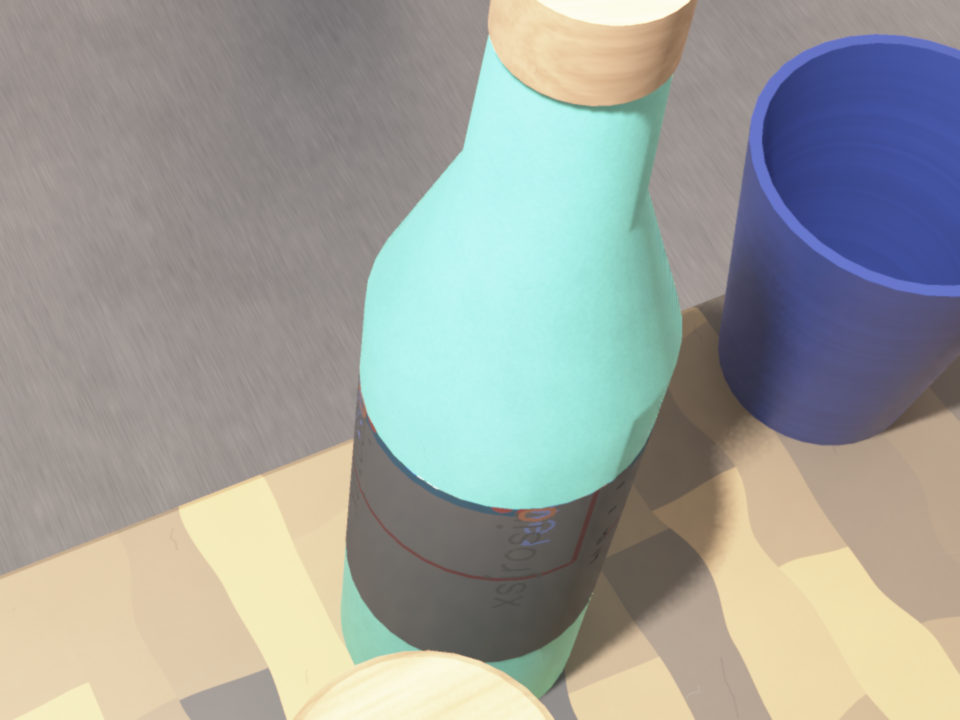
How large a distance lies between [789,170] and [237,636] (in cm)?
18.9

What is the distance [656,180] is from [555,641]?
100.4cm

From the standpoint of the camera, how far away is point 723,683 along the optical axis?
0.441 m

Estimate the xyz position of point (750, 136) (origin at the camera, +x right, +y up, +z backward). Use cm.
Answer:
(6.5, 5.4, -42.0)

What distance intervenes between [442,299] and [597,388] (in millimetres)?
32

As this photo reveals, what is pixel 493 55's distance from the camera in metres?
0.264

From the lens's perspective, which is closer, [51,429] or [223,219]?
[51,429]

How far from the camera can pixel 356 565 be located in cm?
39.4

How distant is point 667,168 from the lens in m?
1.385

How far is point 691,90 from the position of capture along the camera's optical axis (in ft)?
4.698

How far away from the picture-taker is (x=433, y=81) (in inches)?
55.47

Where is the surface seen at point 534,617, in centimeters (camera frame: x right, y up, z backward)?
(1.2, -5.6, -37.9)

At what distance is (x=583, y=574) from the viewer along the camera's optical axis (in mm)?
375

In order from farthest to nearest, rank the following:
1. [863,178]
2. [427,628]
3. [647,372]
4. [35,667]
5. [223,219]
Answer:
[223,219] > [863,178] > [35,667] > [427,628] > [647,372]

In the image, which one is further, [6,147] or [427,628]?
[6,147]

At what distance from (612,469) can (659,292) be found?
0.040 meters

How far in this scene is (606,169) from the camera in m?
0.271
